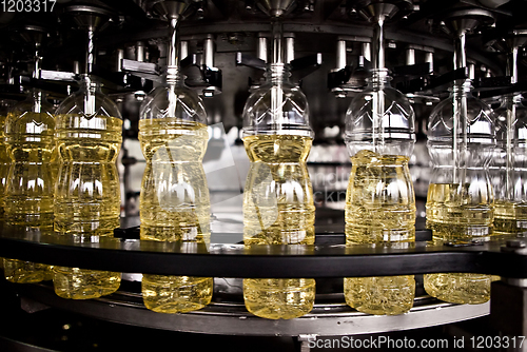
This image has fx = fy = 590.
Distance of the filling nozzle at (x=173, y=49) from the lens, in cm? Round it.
About 66 cm
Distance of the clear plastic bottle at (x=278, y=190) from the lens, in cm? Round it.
About 64 cm
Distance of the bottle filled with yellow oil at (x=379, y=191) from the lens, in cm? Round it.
About 65 cm
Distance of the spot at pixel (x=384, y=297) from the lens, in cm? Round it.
About 63 cm
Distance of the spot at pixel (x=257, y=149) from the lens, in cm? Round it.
About 66 cm
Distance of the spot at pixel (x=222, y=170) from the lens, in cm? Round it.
About 71 cm
